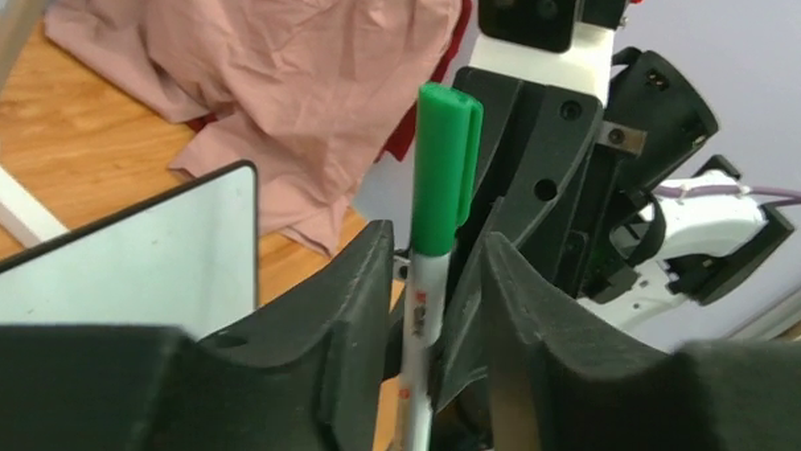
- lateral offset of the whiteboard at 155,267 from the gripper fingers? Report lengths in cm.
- Estimate: 20.0 cm to the left.
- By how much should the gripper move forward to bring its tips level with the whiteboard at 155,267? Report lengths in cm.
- About 11.5 cm along the axis.
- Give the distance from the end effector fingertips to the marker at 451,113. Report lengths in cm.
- Estimated at 4.3 cm.
